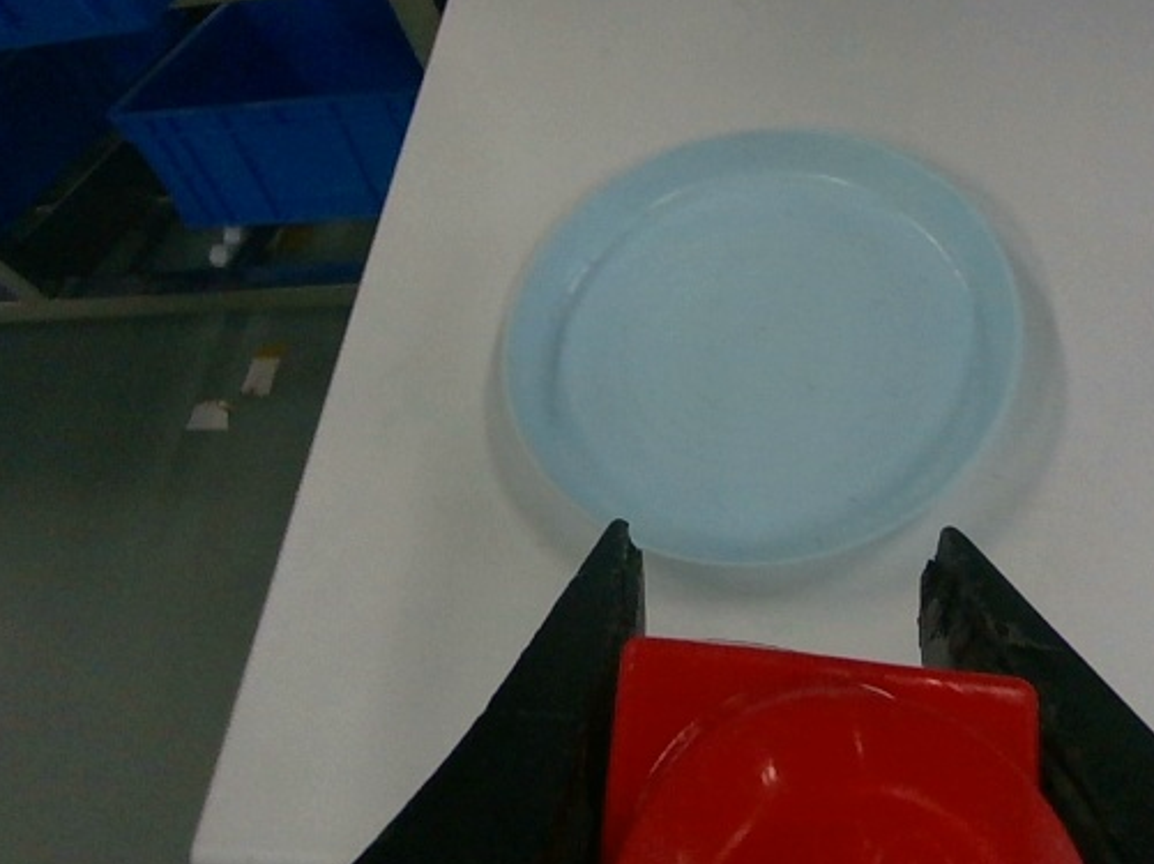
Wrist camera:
In the real world, how wide is the plate at (763,337)? (Unit: metres)
Answer:
0.183
Length of the straight line joining the red block at (834,766) and the plate at (763,337)? (Unit: metres)
Answer:
0.279
Find the depth of the plate at (763,337). (Unit: metres)
Answer:
0.339
